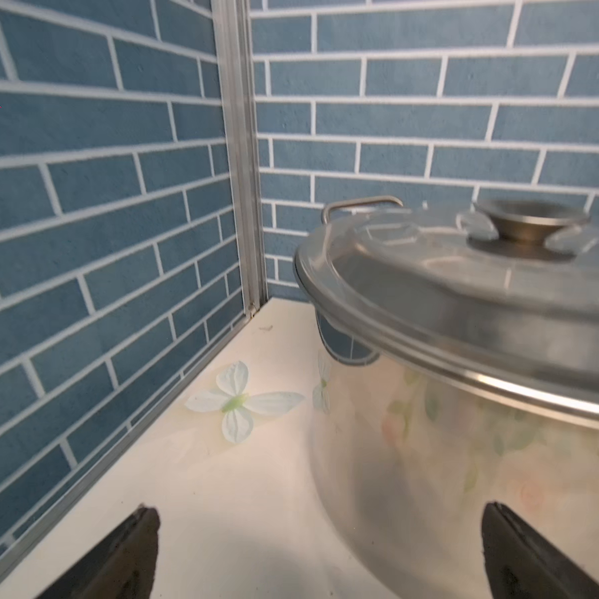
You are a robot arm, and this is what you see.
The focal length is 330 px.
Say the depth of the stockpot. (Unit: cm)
Approx. 9.9 cm

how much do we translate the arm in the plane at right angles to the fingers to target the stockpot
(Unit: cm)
Right by 7.9 cm and up by 2.4 cm

